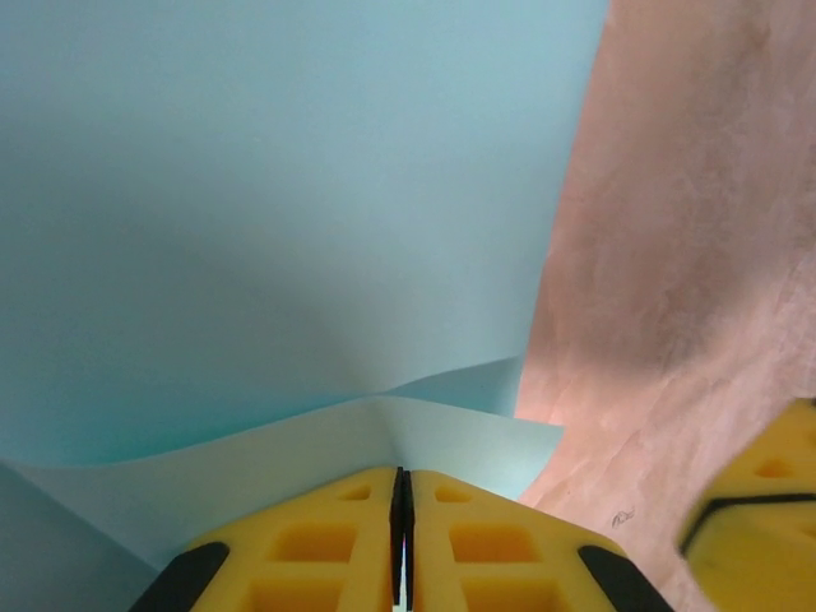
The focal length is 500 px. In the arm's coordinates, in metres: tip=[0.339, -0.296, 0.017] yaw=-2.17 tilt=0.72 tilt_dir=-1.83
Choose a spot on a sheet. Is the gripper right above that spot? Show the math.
Sheet: pixel (281, 217)
Spot straight below the gripper: (395, 487)
Error right in the picture ≈ -0.021 m
Error up in the picture ≈ 0.051 m
Picture right, in the arm's axes = (cos(yaw), sin(yaw)) = (cos(-2.17), sin(-2.17)) = (-0.564, -0.826)
Picture up, in the arm's axes = (-sin(yaw), cos(yaw)) = (0.826, -0.564)
Move = error right × picture right + error up × picture up = -0.021 × (-0.564, -0.826) + 0.051 × (0.826, -0.564) = (0.054, -0.011) m
New position = tip + move = (0.339, -0.296) + (0.054, -0.011) = (0.393, -0.307) m
Distance to move = √(0.054² + (-0.011)²) = 0.055 m
Lined up (within 0.02 m)? 0.055 ≥ 0.02, so no
